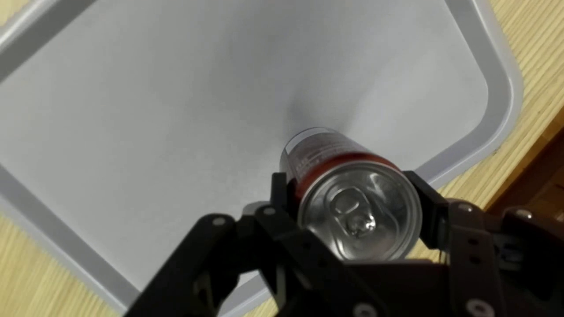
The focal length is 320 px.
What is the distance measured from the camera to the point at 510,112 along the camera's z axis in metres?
0.270

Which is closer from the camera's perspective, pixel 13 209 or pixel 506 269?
pixel 506 269

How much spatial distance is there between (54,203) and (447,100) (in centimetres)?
35.5

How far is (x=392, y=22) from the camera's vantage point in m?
0.257

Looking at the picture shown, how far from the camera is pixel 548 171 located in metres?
1.022

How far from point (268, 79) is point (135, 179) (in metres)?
0.145

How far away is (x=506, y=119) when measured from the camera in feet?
0.891

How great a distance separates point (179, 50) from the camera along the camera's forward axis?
0.834ft

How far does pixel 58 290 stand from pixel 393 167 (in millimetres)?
343

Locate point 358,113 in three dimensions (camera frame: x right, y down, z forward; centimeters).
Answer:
(6.3, -3.6, 27.7)

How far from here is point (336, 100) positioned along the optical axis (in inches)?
10.73

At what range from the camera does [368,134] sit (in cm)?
28.3

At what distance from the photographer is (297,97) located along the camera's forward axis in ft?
0.886

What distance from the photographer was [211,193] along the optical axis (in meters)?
0.291

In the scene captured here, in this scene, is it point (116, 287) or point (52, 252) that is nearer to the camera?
point (52, 252)

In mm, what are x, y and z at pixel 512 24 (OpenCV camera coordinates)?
(187, -107, 265)

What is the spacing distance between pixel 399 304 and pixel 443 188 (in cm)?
25.6

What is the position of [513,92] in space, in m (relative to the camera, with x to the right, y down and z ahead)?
(0.188, -0.051, 0.264)

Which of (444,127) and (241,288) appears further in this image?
(241,288)

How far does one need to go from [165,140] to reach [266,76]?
10.1 centimetres

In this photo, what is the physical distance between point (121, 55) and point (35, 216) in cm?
15.9

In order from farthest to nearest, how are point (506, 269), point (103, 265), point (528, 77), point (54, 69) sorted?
1. point (103, 265)
2. point (528, 77)
3. point (54, 69)
4. point (506, 269)

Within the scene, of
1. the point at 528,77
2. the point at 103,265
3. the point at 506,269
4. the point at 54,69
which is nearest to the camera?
the point at 506,269
